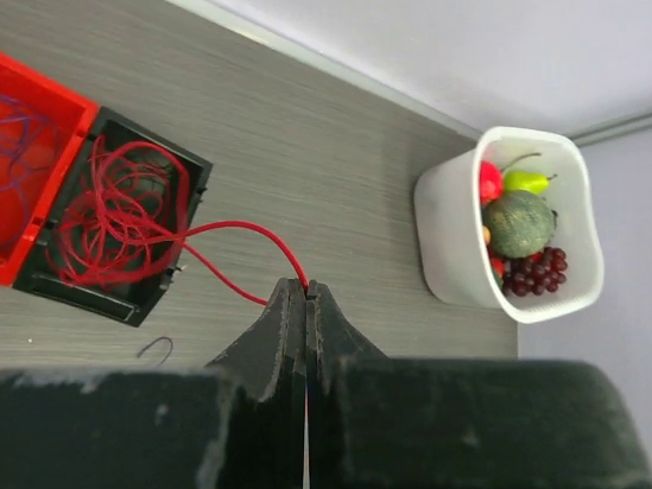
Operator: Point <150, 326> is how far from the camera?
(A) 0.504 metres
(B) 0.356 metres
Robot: (A) 0.504 metres
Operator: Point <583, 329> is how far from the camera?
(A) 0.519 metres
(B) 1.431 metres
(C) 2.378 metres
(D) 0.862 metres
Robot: (D) 0.862 metres
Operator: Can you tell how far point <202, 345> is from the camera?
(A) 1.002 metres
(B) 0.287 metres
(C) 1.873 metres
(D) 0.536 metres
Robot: (D) 0.536 metres
